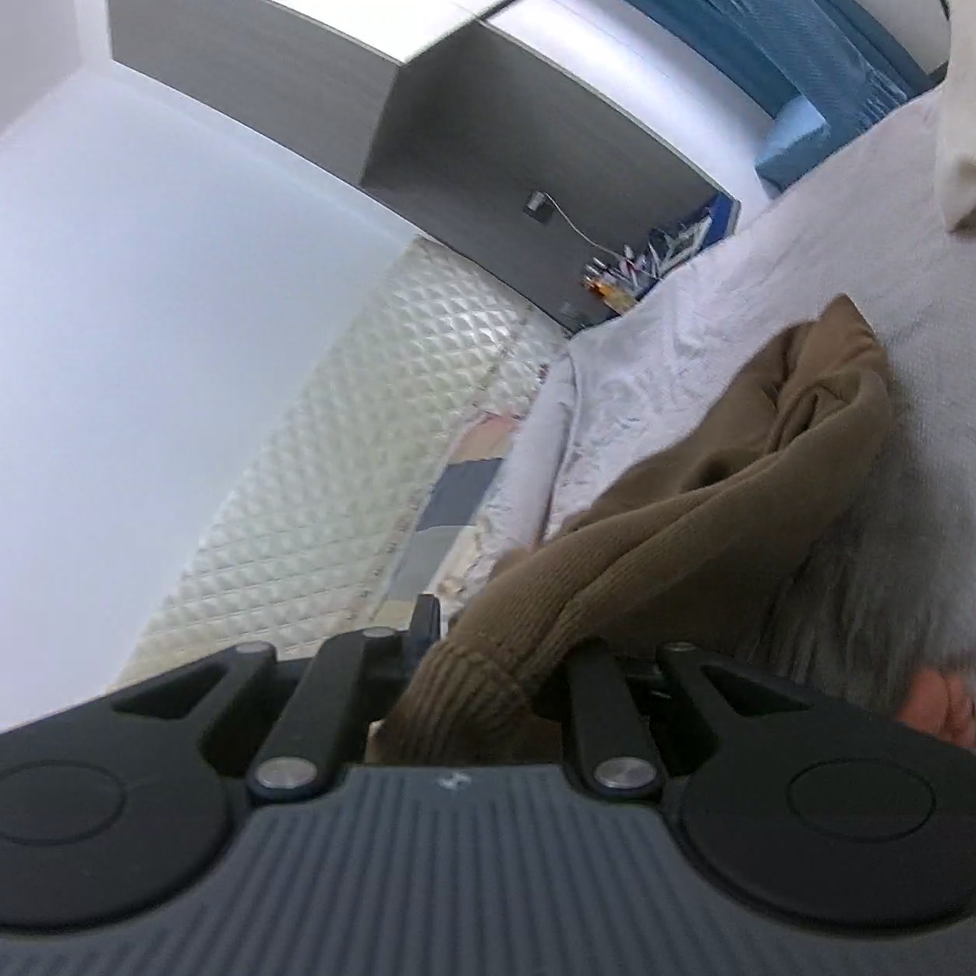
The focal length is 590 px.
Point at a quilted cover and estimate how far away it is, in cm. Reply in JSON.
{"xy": [294, 561], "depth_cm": 118.5}
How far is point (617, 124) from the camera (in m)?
1.345
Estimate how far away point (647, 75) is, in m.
1.401
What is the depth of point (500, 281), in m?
1.531
